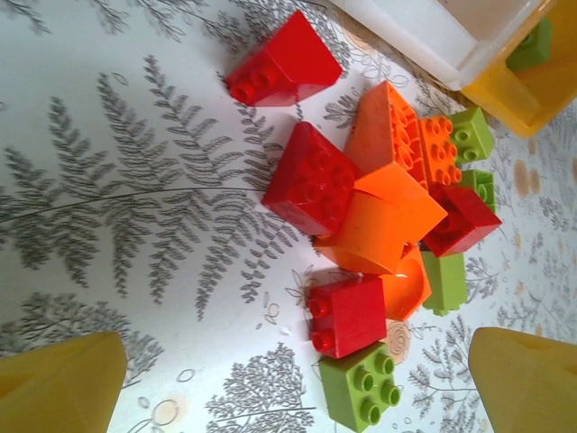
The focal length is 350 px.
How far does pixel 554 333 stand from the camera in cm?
39.5

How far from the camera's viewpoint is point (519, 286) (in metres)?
0.34

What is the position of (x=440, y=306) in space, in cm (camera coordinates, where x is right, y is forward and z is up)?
(9.6, 22.4, -5.7)

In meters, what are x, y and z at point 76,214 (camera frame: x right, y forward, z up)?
(-0.071, 0.114, 0.001)

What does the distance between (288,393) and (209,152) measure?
4.49 inches

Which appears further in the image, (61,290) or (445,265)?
(445,265)

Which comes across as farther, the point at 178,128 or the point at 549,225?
the point at 549,225

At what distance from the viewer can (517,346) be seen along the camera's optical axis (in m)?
0.08

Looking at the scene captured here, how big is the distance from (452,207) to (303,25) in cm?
13.3

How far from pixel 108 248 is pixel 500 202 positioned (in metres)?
0.33

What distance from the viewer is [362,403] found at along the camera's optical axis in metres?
0.17

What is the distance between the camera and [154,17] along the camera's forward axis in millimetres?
135

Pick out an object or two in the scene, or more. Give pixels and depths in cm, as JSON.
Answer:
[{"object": "green square brick", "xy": [365, 388], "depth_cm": 16.4}, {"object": "red square brick", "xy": [347, 316], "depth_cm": 16.7}]

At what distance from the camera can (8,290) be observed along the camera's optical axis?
0.10 m

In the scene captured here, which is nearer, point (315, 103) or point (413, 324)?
point (315, 103)

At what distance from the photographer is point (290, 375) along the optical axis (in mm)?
163

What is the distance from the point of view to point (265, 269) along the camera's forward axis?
15.9 centimetres

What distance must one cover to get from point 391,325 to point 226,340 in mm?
112
